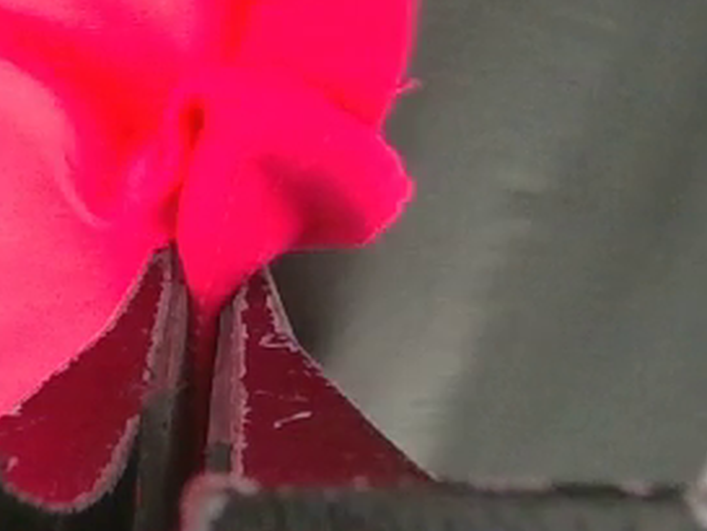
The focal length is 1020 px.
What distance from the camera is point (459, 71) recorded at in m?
0.17

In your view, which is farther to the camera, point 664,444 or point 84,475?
point 664,444

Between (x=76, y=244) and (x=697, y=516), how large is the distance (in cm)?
12.3

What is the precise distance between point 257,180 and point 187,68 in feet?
0.06

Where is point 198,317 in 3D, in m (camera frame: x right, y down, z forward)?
(-0.018, 0.006, 0.117)

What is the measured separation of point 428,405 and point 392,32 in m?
0.07

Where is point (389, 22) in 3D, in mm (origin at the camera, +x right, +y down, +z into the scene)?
(5, -37, 151)

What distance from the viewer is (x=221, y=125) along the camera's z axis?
141mm

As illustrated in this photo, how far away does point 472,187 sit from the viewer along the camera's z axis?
17.3cm

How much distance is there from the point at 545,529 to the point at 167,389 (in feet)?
0.21

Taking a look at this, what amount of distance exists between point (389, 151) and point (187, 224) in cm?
3.4

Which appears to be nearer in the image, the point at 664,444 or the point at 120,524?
the point at 120,524

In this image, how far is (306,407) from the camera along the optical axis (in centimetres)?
9.1

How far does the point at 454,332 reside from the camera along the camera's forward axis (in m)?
0.18

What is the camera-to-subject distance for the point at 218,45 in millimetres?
144

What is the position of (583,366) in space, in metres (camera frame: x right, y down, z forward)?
(0.040, 0.017, 0.185)

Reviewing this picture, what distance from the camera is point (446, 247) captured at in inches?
6.85

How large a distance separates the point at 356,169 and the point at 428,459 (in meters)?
0.06

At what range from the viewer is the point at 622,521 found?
3.4 cm

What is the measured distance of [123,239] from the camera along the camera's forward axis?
0.478ft
